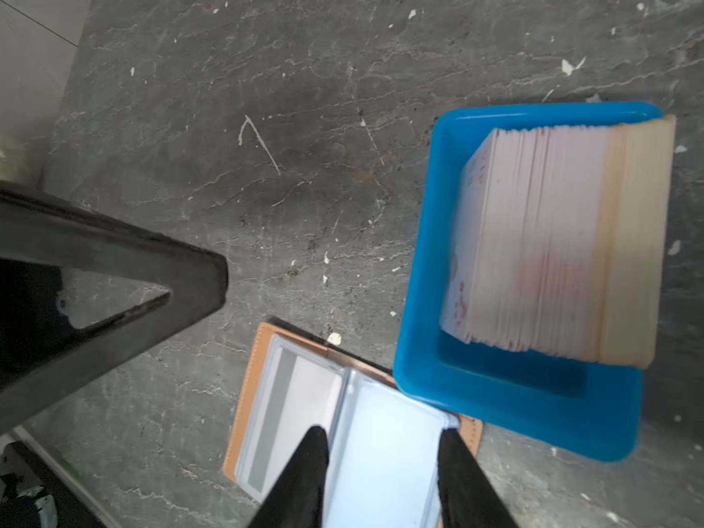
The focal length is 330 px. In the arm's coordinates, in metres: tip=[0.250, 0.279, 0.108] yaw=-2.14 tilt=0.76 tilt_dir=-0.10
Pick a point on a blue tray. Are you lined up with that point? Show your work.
Blue tray: pixel (566, 402)
Where the gripper would land if lowered vertically: (439, 401)
Error right in the image ~ 0.054 m
Error up in the image ~ -0.002 m
Image right, in the arm's axes = (cos(yaw), sin(yaw)) = (cos(-2.14), sin(-2.14)) = (-0.539, -0.842)
Image up, in the arm's axes = (-sin(yaw), cos(yaw)) = (0.842, -0.539)
Move = error right * image right + error up * image up = 0.054 * (-0.539, -0.842) + (-0.002) * (0.842, -0.539) = (-0.031, -0.044) m
New position = tip + move = (0.250, 0.279) + (-0.031, -0.044) = (0.219, 0.235) m
Distance to move = sqrt((-0.031)**2 + (-0.044)**2) = 0.054 m
Lined up (within 0.02 m)? 0.054 >= 0.02, so no
